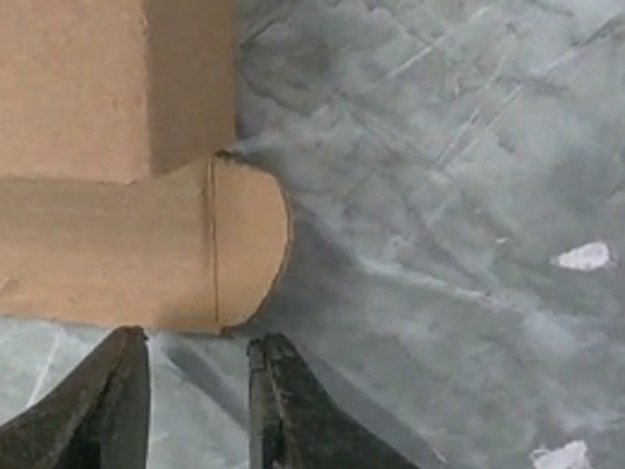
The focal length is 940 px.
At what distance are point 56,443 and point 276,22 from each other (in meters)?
0.071

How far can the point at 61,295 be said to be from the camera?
157 millimetres

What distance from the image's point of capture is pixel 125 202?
0.492 feet

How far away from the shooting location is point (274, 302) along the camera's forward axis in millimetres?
150

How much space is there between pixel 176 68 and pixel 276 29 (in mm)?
25

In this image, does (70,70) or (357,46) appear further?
(357,46)

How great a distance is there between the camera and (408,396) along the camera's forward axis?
0.149 meters

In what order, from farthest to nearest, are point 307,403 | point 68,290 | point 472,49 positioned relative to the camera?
point 68,290 > point 472,49 > point 307,403

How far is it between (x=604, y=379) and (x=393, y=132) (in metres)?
0.047

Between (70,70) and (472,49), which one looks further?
(472,49)

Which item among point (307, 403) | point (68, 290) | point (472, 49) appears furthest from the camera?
point (68, 290)

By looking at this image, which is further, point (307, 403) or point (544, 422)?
point (544, 422)

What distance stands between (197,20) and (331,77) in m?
0.023

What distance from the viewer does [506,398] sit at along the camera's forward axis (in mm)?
145

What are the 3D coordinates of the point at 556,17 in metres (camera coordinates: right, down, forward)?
(0.033, -0.029, 0.130)

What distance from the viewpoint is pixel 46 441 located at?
0.098 metres

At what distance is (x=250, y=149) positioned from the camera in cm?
14.4

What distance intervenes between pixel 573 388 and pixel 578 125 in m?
0.039

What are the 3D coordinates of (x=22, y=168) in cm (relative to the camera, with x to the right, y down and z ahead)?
(-3.7, -0.8, 11.8)

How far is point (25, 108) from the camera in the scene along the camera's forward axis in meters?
0.116

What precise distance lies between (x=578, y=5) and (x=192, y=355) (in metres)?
0.080

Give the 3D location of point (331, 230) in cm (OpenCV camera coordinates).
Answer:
(0.3, -0.1, 14.5)

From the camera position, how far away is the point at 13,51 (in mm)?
114
